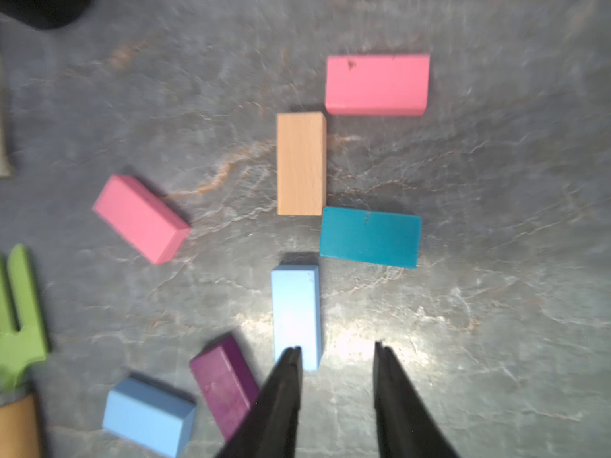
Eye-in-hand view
length (the teal block at 366,236) = 6 centimetres
the teal block at 366,236 camera range = 16 centimetres
width of the tan block at 299,127 = 3 centimetres
depth at the tan block at 299,127 = 17 centimetres
